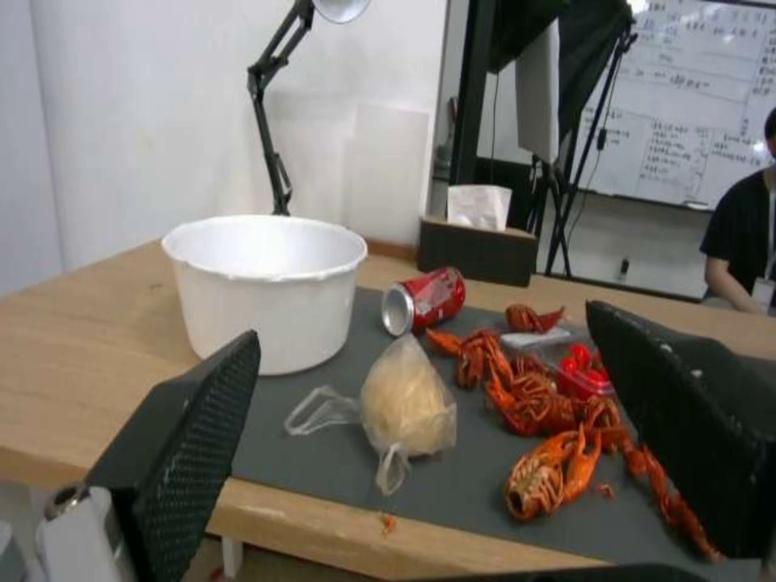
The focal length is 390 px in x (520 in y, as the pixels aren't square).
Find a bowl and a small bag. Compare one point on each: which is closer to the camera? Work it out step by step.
Bowl: at (279, 259), depth ≈ 57.7 cm
Small bag: at (405, 406), depth ≈ 31.7 cm
Depths: 31.7 < 57.7
Answer: small bag
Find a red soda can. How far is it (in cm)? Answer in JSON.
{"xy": [416, 304], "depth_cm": 52.7}
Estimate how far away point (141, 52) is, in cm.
88.8
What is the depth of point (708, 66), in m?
2.33
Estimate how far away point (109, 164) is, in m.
0.96
